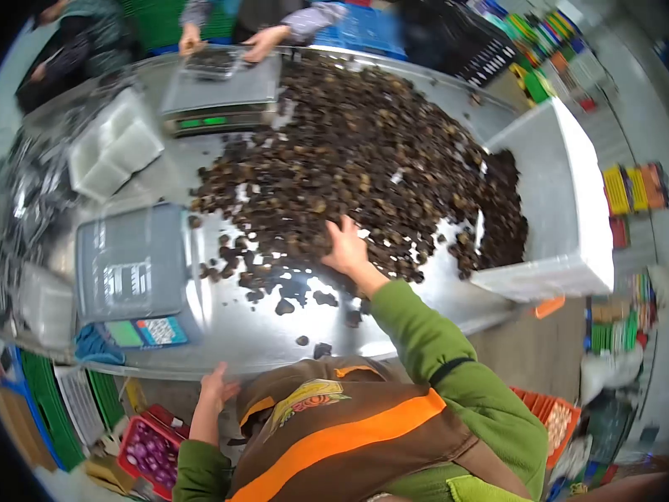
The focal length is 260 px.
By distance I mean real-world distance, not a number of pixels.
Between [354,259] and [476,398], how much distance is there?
396 millimetres

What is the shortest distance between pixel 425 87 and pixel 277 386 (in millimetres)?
1197

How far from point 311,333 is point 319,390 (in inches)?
13.36

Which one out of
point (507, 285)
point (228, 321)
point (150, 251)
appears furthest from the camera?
point (507, 285)

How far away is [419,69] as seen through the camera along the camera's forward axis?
0.90 metres

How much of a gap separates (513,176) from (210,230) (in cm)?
107.4

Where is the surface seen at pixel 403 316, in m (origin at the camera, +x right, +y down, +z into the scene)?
(0.117, 0.113, 0.422)

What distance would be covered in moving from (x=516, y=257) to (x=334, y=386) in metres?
0.67

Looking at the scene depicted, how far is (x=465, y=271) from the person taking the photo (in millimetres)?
763

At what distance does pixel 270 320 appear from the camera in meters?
0.61

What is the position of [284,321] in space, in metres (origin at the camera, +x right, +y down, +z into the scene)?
(-0.124, 0.174, 0.612)

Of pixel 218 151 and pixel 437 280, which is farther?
pixel 437 280

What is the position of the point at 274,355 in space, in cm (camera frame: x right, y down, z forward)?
(-15.3, 26.4, 60.0)

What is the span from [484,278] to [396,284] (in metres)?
0.42

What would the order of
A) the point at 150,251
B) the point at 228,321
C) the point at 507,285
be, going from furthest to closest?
the point at 507,285, the point at 228,321, the point at 150,251

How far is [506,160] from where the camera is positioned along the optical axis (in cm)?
81.0

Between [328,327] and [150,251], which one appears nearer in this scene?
[150,251]

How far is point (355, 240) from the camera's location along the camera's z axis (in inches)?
23.46

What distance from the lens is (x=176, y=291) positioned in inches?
17.67

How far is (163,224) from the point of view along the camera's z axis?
449 millimetres

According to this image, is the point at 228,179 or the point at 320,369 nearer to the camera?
the point at 320,369

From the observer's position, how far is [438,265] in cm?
73.6

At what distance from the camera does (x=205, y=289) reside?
2.119ft
